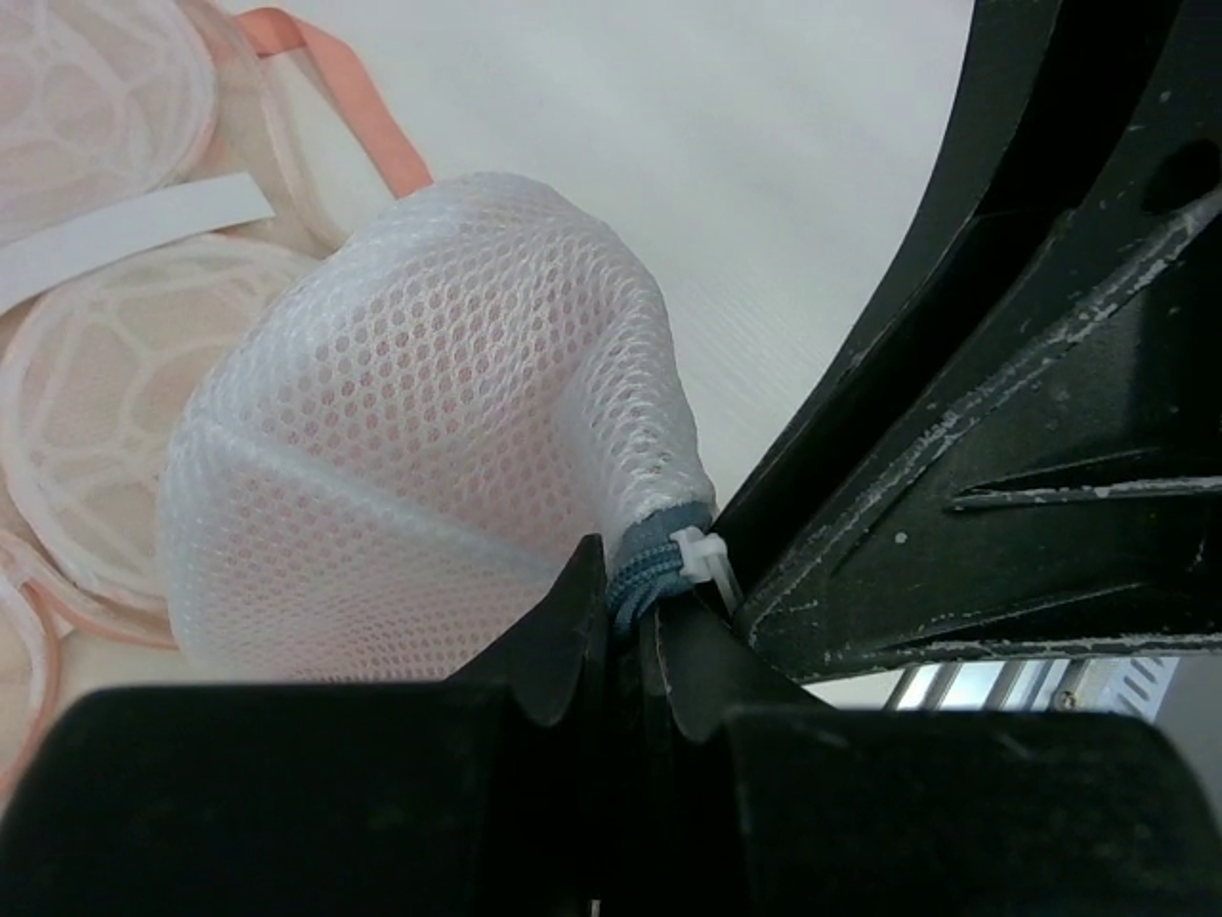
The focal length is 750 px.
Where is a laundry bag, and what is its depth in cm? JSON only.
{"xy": [421, 421], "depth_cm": 14.6}
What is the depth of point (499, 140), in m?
0.370
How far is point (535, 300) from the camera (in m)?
0.149
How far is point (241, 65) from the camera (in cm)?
33.4
